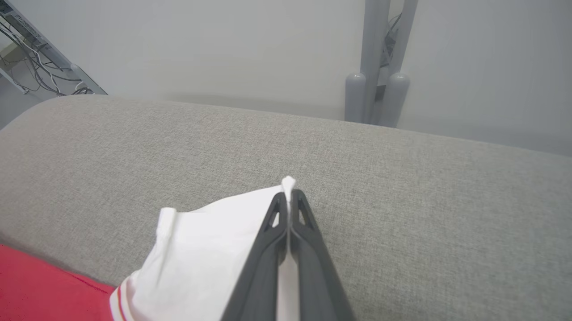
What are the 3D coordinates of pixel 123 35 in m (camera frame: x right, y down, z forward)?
(-0.393, -0.301, 0.521)

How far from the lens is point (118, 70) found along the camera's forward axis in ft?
2.185

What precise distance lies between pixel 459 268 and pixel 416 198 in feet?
0.173

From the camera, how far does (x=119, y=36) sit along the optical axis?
526 millimetres

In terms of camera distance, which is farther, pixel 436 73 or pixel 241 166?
pixel 436 73

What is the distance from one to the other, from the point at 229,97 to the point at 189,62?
0.120m

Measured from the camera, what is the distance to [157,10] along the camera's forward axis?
425 millimetres

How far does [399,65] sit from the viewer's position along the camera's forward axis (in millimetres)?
351

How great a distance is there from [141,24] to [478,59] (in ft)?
2.067

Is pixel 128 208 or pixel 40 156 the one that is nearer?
pixel 128 208

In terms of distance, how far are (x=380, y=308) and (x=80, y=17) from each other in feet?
2.671

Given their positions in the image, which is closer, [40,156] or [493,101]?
[40,156]

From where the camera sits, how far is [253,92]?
1.697 ft

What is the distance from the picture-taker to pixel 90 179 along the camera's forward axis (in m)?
0.227

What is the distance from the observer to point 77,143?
10.95 inches

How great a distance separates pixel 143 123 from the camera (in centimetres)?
28.5

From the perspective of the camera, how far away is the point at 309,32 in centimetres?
35.6

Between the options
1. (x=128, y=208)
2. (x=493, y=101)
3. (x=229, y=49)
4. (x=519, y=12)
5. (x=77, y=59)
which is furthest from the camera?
(x=77, y=59)

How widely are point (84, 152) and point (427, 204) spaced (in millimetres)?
371

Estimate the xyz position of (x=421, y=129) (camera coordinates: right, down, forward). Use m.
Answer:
(0.276, -0.060, 0.438)

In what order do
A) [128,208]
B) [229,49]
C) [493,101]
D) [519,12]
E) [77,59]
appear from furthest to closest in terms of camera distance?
[77,59]
[229,49]
[493,101]
[519,12]
[128,208]

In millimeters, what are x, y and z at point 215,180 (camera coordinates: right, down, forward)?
(-64, 20, 202)

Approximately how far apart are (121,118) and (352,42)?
362 mm
